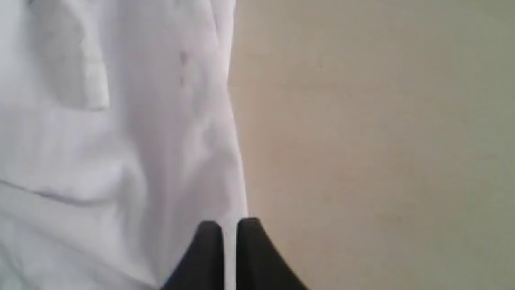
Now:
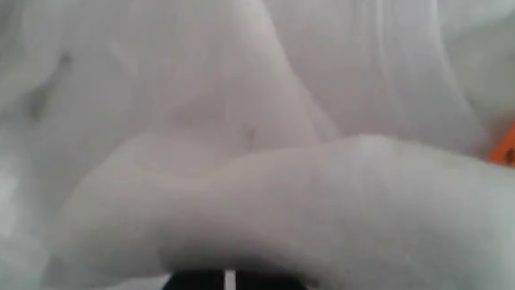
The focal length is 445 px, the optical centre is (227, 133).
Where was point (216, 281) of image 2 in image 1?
on the gripper
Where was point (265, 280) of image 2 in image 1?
on the gripper
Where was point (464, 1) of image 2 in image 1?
out of view
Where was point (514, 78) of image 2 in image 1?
out of view
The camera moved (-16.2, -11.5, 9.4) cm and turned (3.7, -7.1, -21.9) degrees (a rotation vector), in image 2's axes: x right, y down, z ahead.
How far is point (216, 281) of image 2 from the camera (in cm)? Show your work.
Same point in image 1: it moves with the camera, so can't triangulate
Depth by eye ≈ 8.8 cm
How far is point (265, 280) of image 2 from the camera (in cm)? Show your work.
Same point in image 1: it moves with the camera, so can't triangulate
Depth by eye ≈ 8.6 cm
